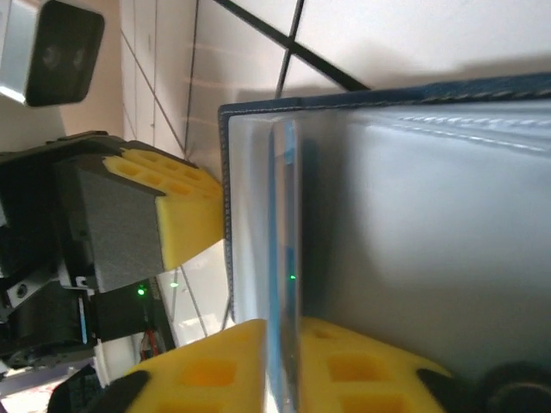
Could you figure out which of the spot at pixel (350, 373) and the spot at pixel (283, 105) is farther away? Tell me briefly. My answer is the spot at pixel (283, 105).
Is it the case that the spot at pixel (399, 264) lies farther from the camera than the spot at pixel (178, 275)? Nope.
please estimate depth for the spot at pixel (455, 289)
In millimeters, please. Tell me briefly. Depth: 64 millimeters.
Quick one: the spot at pixel (465, 56) nearer the lens than the spot at pixel (46, 106)? Yep.
how far the spot at pixel (350, 373) from the spot at pixel (455, 289)
In millimeters, please. Tell me briefly. 27 millimeters or so.
